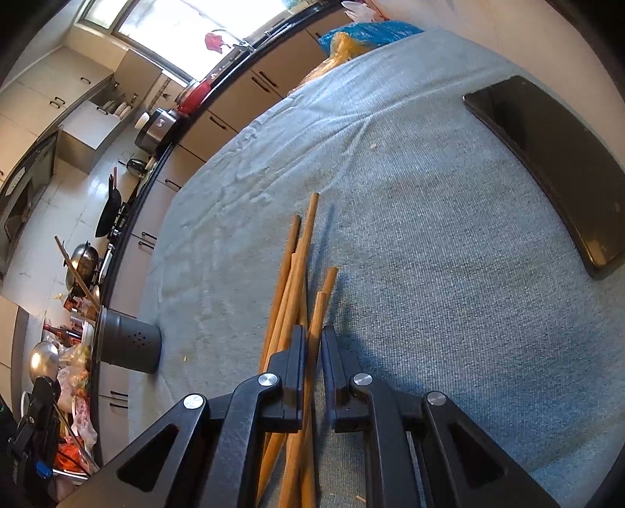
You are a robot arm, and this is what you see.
distance camera to the spot at pixel (286, 390): 7.8 centimetres
distance camera to the spot at pixel (340, 85): 24.7 centimetres
distance camera to the spot at pixel (234, 97): 105.1 centimetres
distance camera to the spot at pixel (286, 305): 14.9 centimetres
distance camera to the spot at pixel (240, 198): 27.3 centimetres
distance camera to the spot at pixel (201, 345): 21.5 centimetres
